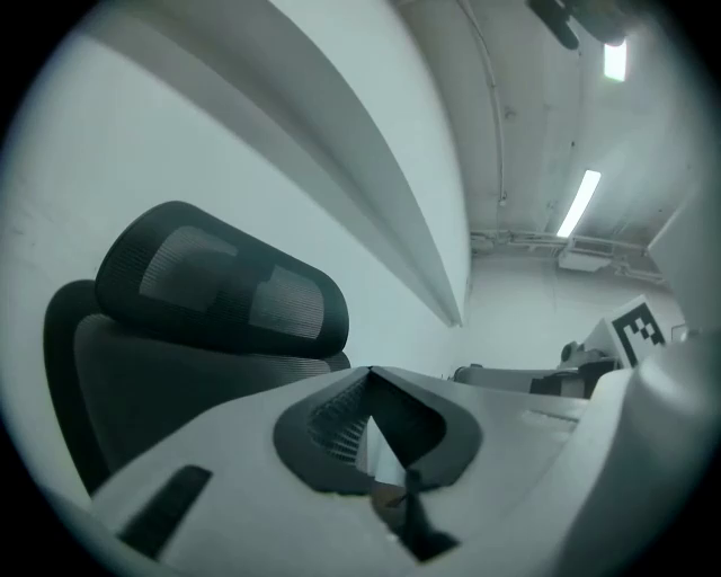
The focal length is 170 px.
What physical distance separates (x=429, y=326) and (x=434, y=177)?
1.160 metres

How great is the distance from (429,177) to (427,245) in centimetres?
29.7

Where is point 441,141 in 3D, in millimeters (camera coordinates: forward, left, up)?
(803, -479, 897)

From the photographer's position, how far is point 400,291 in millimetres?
864

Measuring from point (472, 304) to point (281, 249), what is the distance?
3.594 meters

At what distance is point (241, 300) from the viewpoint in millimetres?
232

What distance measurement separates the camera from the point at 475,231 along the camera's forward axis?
2710 mm

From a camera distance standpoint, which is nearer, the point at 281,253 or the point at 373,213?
the point at 281,253

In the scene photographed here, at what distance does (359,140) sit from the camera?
0.349m

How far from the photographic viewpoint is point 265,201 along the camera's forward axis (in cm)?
30.0

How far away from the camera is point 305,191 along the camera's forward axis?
374mm

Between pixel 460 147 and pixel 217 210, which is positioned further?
pixel 460 147

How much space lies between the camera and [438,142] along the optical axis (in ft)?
2.446

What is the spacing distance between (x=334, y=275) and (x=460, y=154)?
7.690 ft

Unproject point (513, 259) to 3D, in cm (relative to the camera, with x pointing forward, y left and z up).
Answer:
(276.4, -302.8, 54.8)

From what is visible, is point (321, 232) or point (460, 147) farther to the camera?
point (460, 147)

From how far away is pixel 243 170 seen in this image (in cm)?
25.2

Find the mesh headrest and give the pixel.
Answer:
(225, 282)
